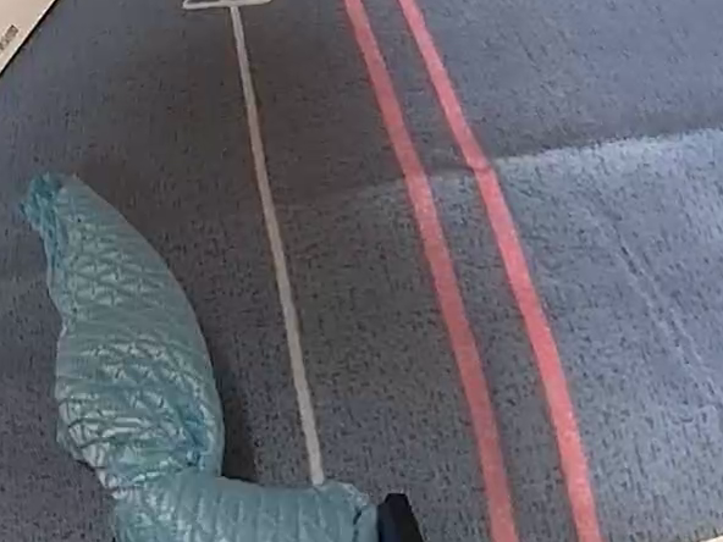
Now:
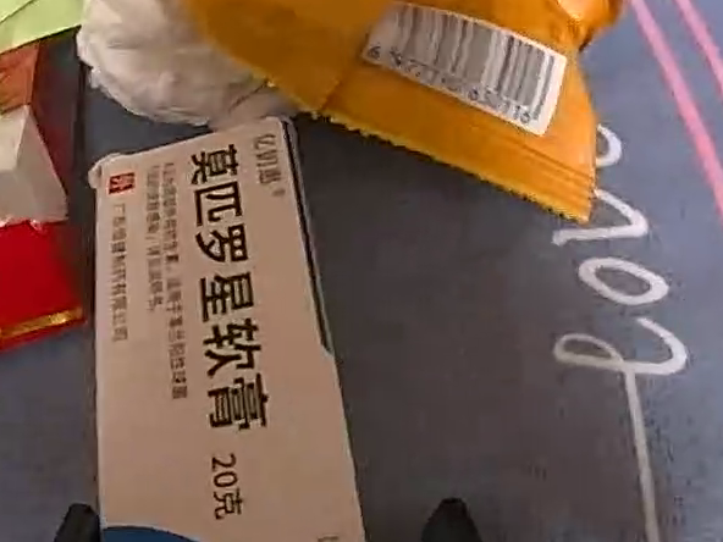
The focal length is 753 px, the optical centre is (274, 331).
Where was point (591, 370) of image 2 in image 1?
[207, 9]
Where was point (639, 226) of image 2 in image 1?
out of view
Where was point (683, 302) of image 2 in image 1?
out of view
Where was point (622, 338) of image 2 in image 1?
out of view
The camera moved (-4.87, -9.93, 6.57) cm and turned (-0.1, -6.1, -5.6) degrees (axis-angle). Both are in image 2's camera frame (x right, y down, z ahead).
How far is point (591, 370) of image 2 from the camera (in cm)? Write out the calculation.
In image 1: (207, 9)
Lens distortion: too large to triangulate
Estimated depth: about 13.2 cm
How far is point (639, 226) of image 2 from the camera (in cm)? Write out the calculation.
In image 1: out of view, so can't triangulate
Estimated depth: about 14.3 cm
